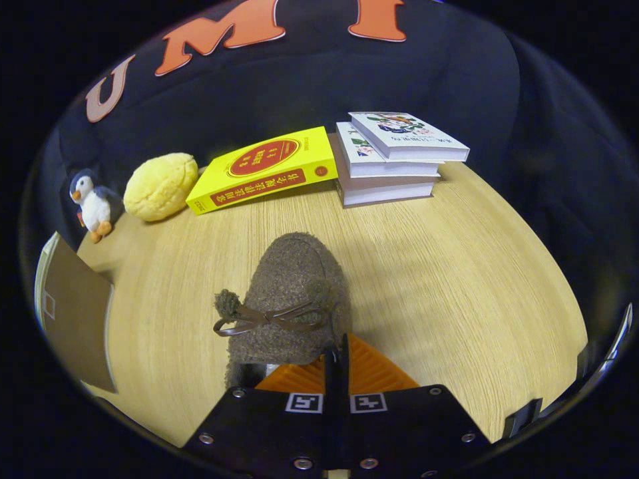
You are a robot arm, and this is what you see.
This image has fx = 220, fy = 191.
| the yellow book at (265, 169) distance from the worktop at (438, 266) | 11.5 inches |
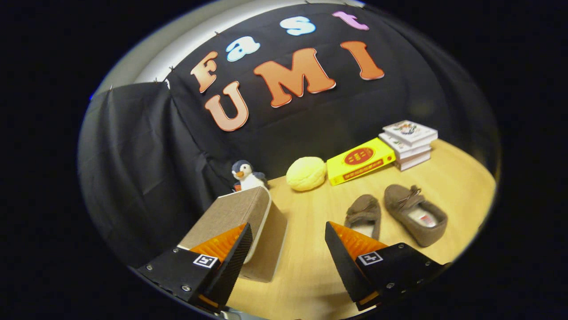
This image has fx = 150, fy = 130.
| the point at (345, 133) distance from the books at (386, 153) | 12.1 inches |
